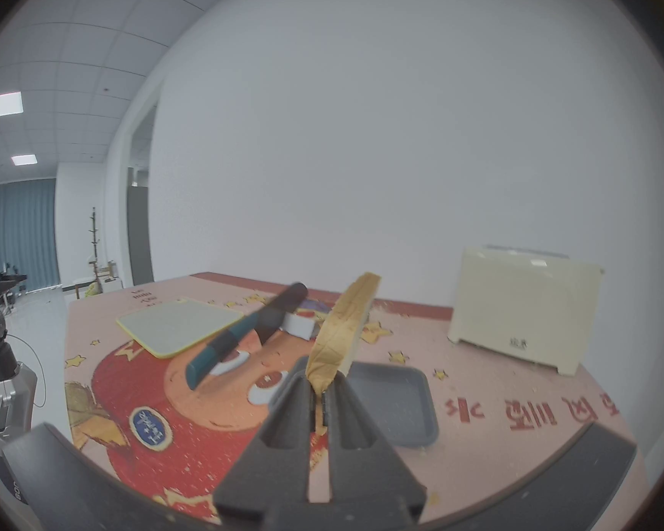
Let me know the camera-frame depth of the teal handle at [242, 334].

It's roughly 22.7 cm from the lens.

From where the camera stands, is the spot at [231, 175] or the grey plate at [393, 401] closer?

The grey plate at [393, 401], it seems.

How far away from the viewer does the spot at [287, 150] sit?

That's 58.5 cm.

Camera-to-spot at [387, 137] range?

Roughly 46.1 cm.

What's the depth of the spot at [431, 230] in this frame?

45.6 cm, roughly.

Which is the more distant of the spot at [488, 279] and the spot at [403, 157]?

The spot at [403, 157].

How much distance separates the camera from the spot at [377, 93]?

It's 44.4 cm away.

